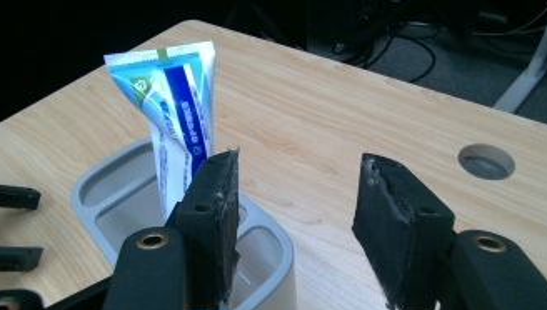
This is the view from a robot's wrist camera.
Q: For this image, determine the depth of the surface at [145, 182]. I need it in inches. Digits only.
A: 9.0
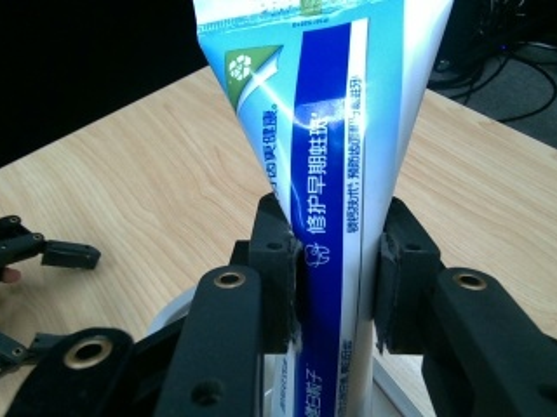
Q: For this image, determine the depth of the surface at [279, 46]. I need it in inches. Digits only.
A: 3.1
